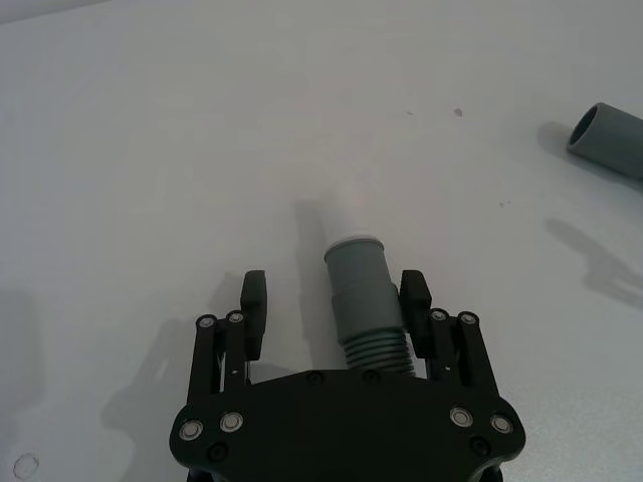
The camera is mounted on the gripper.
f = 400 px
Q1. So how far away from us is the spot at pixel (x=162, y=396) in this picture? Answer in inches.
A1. 5.9

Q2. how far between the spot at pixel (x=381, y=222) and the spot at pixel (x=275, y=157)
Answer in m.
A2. 0.063

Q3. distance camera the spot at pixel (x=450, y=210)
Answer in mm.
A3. 189

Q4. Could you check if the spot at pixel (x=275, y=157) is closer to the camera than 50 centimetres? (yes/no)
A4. yes

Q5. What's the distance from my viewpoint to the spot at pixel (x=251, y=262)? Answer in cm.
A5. 17.5

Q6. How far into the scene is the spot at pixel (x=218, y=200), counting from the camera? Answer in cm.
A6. 18.7

